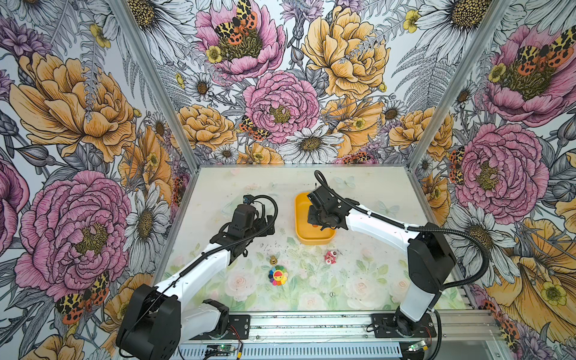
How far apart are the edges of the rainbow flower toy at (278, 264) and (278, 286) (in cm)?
7.8
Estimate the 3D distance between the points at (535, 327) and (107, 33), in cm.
151.5
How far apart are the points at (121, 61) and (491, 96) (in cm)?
124.8
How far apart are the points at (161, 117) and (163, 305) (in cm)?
83.3
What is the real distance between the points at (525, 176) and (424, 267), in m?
0.496
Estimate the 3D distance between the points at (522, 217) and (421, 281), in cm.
45.2
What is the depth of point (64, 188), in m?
0.558
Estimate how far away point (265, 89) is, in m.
0.958
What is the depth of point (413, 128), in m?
1.107
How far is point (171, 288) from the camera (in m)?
0.446
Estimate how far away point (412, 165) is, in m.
1.257
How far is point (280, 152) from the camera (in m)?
1.211
